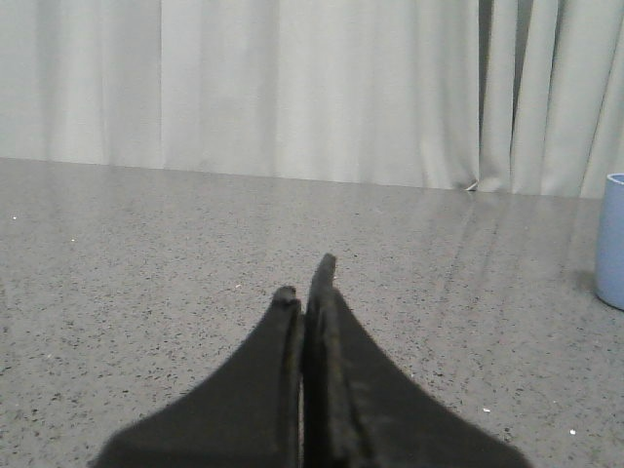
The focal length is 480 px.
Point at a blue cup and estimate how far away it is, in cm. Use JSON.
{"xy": [609, 248], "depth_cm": 39.8}
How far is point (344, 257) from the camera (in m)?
0.470
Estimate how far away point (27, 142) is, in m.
0.772
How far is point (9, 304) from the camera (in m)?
0.339
